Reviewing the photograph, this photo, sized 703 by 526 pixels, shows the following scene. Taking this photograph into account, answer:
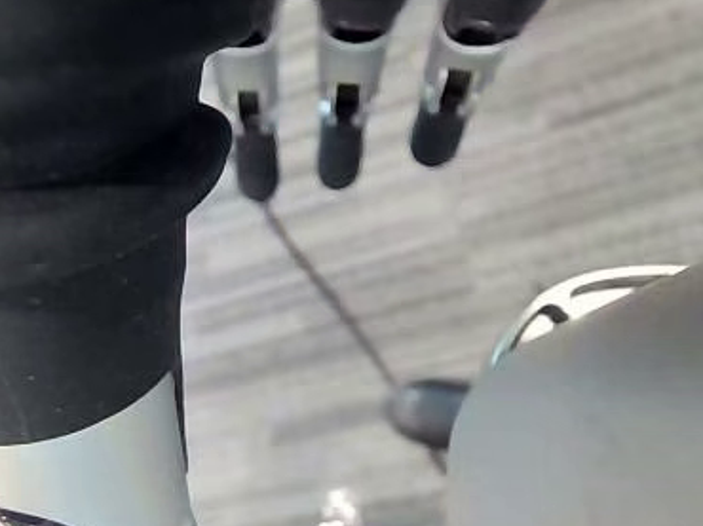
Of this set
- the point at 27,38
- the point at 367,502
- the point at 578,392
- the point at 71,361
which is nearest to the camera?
the point at 27,38

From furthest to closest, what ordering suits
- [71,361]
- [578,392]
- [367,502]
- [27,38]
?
[367,502], [578,392], [71,361], [27,38]

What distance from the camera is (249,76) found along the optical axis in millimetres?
131

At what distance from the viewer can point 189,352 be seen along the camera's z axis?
2.193 feet

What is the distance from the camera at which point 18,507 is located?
0.07 metres

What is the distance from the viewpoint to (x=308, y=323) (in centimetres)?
63.8

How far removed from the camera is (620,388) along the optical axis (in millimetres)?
124

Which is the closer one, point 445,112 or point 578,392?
point 578,392

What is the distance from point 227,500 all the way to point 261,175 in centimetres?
54.4

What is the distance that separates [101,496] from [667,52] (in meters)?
0.69

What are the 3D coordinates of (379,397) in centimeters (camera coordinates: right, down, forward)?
(2.8, 13.9, 60.0)

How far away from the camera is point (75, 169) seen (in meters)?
0.05

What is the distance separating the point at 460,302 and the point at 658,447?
49.0 centimetres

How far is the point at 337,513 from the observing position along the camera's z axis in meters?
0.58

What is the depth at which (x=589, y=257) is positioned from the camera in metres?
0.58

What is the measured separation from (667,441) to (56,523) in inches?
4.18

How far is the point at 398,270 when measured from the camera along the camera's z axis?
2.053 ft

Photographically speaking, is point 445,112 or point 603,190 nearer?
point 445,112

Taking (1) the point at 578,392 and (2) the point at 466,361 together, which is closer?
(1) the point at 578,392

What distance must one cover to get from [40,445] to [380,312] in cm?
55.5

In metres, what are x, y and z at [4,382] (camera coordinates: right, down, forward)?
(-0.040, 0.014, 0.065)

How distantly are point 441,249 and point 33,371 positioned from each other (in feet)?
1.87

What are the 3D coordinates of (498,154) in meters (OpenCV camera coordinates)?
(0.159, -0.118, 0.627)
